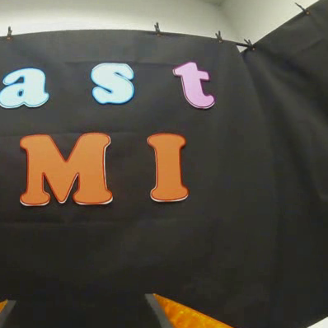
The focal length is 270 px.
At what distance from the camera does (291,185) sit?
4.108ft

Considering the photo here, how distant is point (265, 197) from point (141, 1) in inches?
80.23

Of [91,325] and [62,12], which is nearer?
[91,325]

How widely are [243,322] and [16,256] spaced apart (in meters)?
1.098

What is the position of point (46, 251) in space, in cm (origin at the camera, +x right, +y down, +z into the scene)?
(-44.2, 39.1, 91.8)

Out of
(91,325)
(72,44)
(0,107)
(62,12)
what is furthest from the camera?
(62,12)

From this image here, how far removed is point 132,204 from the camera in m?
1.047

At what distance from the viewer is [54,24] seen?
1423mm

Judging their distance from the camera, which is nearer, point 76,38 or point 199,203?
point 199,203

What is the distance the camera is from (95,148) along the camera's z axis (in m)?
1.067

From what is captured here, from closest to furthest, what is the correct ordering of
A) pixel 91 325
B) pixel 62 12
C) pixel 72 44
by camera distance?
pixel 91 325 → pixel 72 44 → pixel 62 12

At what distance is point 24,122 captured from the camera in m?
1.040

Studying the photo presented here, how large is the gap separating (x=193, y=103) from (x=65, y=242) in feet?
3.070

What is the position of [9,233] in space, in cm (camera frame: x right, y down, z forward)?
(-60.1, 31.5, 90.5)

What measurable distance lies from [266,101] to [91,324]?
1.548m

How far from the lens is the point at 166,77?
4.310 feet

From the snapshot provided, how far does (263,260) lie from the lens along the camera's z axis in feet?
3.709

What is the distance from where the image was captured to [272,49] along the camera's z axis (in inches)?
58.96

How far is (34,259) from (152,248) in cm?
47.5

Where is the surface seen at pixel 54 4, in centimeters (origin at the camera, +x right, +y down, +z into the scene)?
(-66.0, -138.4, 154.8)

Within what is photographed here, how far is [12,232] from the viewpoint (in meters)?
0.909

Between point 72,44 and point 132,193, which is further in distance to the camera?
point 72,44

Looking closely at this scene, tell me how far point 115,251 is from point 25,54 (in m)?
1.199
